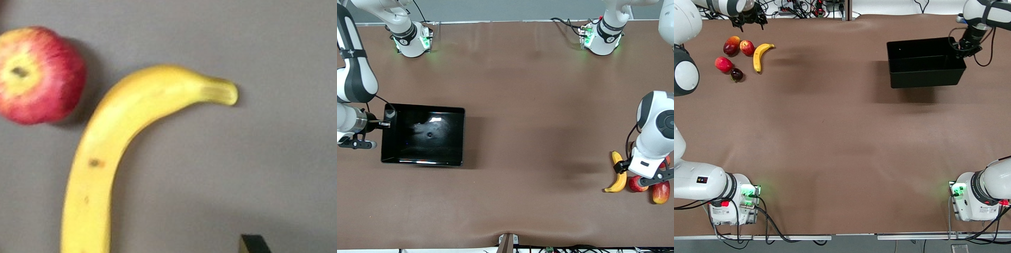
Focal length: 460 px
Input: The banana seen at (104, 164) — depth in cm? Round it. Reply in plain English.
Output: Seen from the camera, the banana seen at (104, 164) lies at a depth of 32 centimeters.
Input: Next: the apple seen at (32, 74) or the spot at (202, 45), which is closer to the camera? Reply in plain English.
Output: When the apple seen at (32, 74) and the spot at (202, 45) are compared by distance to the camera, the closer is the apple seen at (32, 74).
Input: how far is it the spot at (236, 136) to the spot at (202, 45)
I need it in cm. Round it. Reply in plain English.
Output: A string stretched from the spot at (236, 136) to the spot at (202, 45) would measure 7 centimeters.
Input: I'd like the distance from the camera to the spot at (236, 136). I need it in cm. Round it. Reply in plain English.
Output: The camera sees the spot at (236, 136) at a depth of 35 centimeters.
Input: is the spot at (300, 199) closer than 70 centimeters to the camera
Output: yes
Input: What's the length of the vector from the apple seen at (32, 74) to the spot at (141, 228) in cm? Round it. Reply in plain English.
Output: The distance from the apple seen at (32, 74) to the spot at (141, 228) is 15 centimeters.
